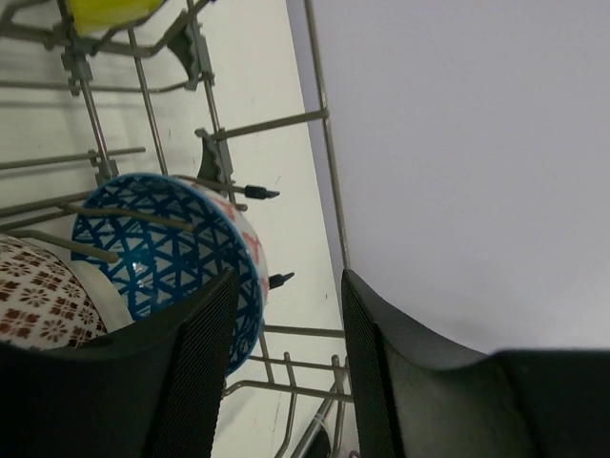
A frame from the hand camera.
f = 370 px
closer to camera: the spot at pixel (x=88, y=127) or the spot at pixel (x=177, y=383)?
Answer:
the spot at pixel (x=177, y=383)
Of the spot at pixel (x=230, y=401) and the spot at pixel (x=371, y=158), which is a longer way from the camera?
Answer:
the spot at pixel (x=371, y=158)
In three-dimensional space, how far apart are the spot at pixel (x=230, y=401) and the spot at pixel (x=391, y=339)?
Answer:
34.1 centimeters
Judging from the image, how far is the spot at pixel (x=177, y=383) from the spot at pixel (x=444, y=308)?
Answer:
59.9 centimeters
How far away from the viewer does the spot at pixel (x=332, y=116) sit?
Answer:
60.6 centimeters
